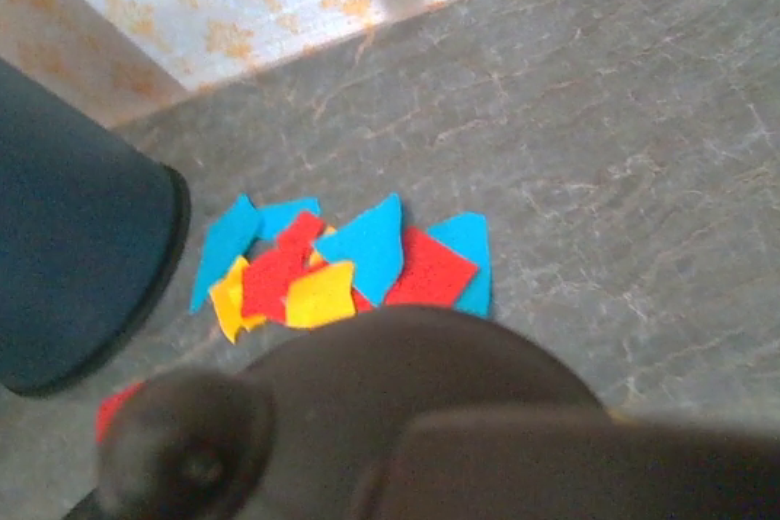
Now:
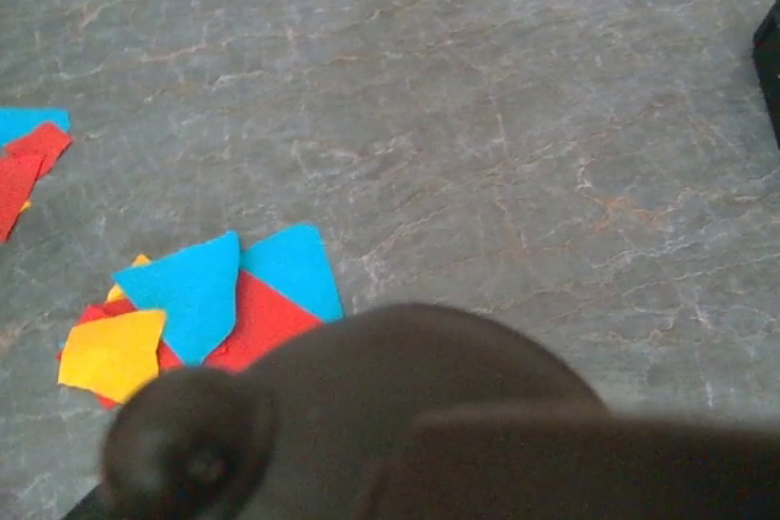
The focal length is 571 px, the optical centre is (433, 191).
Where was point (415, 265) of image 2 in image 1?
[688, 296]
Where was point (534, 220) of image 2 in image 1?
out of view
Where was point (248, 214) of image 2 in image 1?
[492, 267]
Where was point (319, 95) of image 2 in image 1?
[538, 130]
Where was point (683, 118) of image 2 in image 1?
out of view
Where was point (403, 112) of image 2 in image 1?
[633, 128]
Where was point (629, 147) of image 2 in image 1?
out of view
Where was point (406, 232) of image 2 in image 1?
[669, 259]
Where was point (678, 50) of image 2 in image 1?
out of view
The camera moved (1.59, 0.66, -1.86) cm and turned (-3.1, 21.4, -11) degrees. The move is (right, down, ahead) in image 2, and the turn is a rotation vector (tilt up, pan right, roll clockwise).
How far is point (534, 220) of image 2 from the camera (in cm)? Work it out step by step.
In image 1: out of view, so can't triangulate
Depth ≈ 34.6 cm
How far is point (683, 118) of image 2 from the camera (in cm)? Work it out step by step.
In image 1: out of view, so can't triangulate
Depth ≈ 38.3 cm
